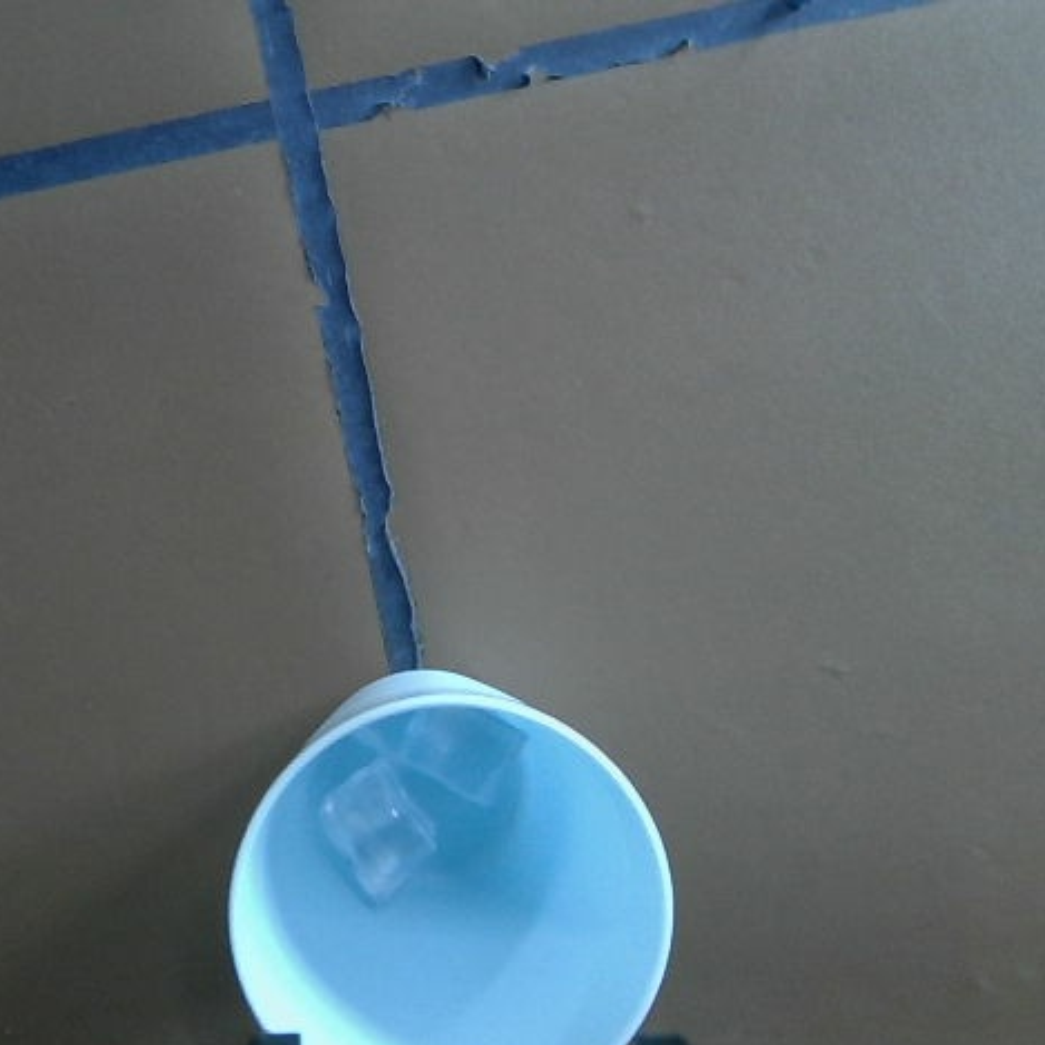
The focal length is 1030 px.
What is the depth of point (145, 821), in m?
0.262
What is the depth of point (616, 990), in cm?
18.8
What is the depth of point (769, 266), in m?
0.258
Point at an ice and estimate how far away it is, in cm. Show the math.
Location: (379, 829)
Endpoints: (344, 782), (410, 875)
Apparent size = √((410 - 344)² + (875 - 782)²) = 114 px
True size ≈ 2.8 cm
Distance = focal length · true size / apparent size = 1030 · 2.8 / 114 = 25.3 cm
